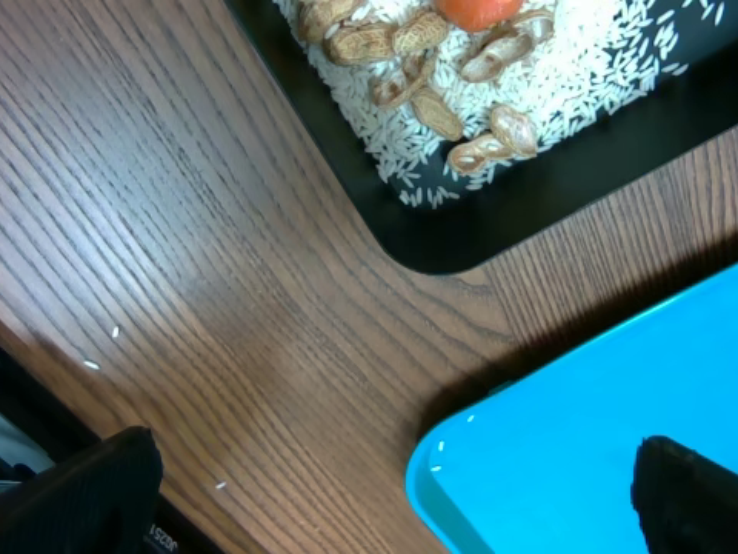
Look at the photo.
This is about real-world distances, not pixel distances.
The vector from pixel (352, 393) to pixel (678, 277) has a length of 6in.
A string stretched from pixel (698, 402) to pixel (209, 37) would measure 11in.
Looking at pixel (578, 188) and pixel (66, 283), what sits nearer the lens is pixel (578, 188).
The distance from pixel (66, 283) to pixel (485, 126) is 7in.
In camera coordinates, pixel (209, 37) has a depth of 7in.
